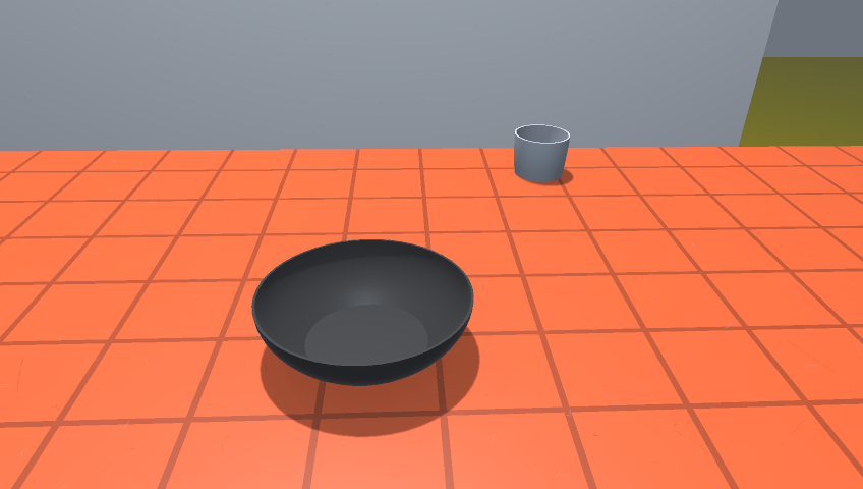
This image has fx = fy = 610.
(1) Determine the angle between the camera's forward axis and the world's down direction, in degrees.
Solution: ~60°
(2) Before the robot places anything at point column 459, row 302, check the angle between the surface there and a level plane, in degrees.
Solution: ~60°
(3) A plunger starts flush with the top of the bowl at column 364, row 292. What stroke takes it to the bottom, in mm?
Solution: ~28 mm
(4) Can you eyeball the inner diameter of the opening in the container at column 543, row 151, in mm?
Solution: ~40 mm
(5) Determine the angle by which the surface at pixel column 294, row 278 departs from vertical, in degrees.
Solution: ~27°
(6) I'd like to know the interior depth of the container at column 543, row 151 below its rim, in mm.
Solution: ~29 mm
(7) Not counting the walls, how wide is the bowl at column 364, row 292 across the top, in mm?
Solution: ~100 mm
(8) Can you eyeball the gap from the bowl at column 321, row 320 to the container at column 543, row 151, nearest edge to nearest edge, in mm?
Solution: ~173 mm
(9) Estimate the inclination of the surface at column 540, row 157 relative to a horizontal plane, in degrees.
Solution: ~87°
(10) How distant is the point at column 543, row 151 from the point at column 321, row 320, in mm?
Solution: ~228 mm
